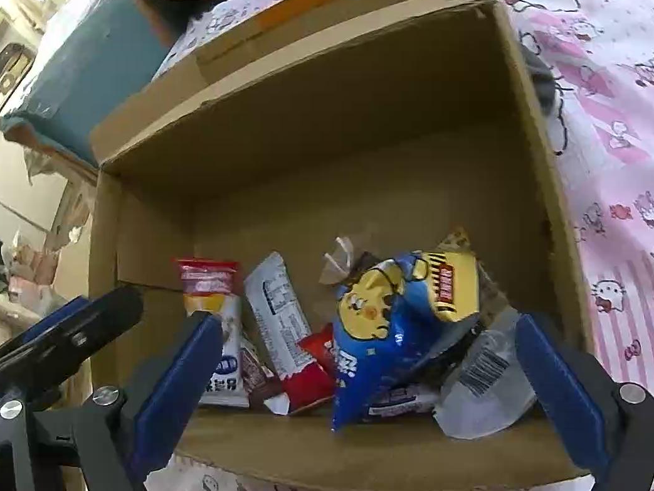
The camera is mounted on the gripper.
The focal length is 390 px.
Which is farther out, the blue snack bag at column 409, row 306 or the cardboard box at column 395, row 117? Tell me briefly.
=> The cardboard box lies farther out.
How long is the blue snack bag at column 409, row 306 from one end to the other? Tell me briefly.
=> I'd say 8.1cm.
